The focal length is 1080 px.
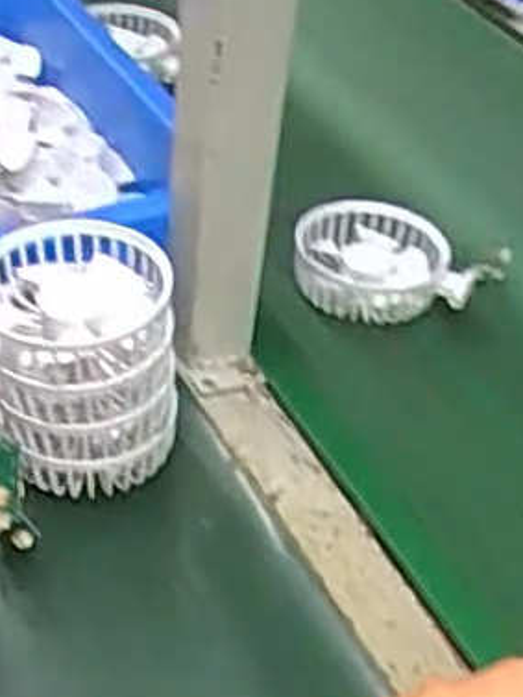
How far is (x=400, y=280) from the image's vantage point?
2.233ft

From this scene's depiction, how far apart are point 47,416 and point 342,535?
6.16 inches

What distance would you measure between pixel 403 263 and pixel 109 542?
278 mm

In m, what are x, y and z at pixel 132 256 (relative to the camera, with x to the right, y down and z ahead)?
(-0.064, -0.044, 0.541)

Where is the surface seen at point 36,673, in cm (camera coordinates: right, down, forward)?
(-10.1, 14.6, 46.5)

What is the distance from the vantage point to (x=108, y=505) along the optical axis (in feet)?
1.762

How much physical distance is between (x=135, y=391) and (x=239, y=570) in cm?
10.0

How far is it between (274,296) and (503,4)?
500 millimetres

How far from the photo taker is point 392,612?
1.636 feet

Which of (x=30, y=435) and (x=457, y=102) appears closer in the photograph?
(x=30, y=435)

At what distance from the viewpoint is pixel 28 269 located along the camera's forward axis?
539 mm

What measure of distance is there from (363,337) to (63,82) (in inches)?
12.48

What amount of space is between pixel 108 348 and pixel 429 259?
270 millimetres

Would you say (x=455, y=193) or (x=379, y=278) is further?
(x=455, y=193)

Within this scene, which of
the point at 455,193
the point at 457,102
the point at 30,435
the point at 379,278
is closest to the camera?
the point at 30,435

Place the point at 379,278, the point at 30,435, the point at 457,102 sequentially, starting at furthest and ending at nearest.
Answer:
the point at 457,102 → the point at 379,278 → the point at 30,435

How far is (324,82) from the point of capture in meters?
0.986

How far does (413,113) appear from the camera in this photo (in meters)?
0.955

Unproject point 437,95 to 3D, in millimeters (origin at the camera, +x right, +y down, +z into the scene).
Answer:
(145, -207, 978)

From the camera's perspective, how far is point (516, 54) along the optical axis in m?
1.012

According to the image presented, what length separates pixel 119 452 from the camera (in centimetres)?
52.6

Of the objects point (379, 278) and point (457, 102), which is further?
point (457, 102)

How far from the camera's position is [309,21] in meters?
1.086
